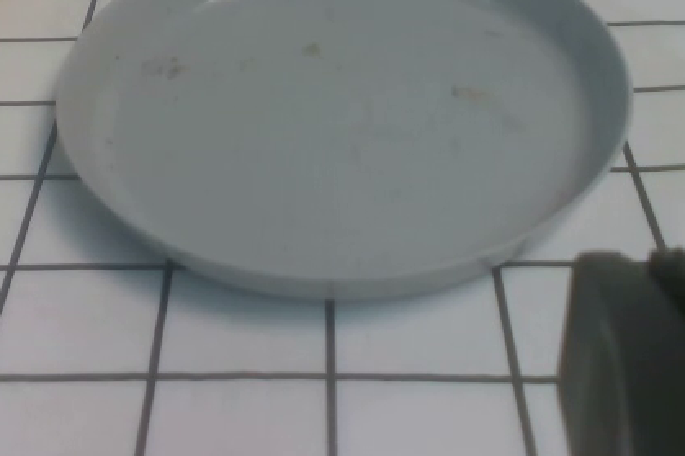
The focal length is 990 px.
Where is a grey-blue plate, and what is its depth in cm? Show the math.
Position in the image: (344, 100)
Edges: (56, 112), (630, 112)
Size in the image = 630 - 56 = 574 px
True size ≈ 18.3 cm
Distance from the camera = focal length * true size / size in the image = 990 * 18.3 / 574 = 31.6 cm
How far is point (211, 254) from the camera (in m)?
0.296
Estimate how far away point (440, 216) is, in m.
0.303
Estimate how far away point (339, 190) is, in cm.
31.4
